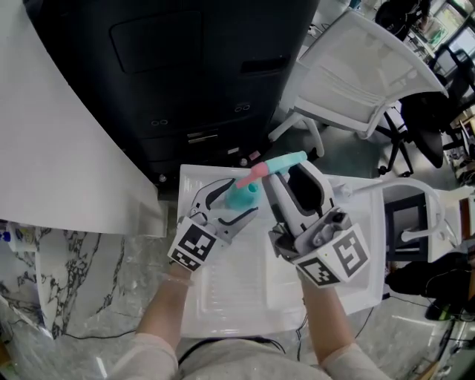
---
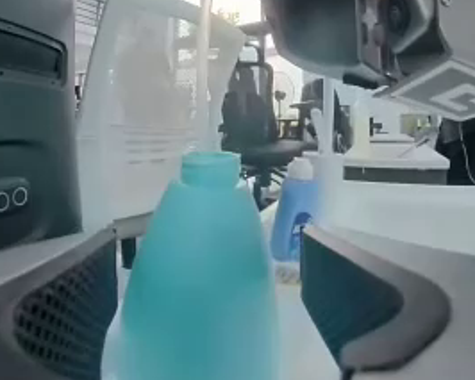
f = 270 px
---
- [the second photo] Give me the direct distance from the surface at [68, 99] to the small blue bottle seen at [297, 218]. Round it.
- 13 in
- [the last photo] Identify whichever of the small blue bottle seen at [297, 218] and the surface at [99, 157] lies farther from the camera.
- the surface at [99, 157]
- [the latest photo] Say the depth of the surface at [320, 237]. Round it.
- 4 in
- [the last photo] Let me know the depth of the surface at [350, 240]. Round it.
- 3 in
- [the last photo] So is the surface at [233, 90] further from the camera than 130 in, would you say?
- no
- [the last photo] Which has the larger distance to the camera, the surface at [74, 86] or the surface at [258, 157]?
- the surface at [258, 157]
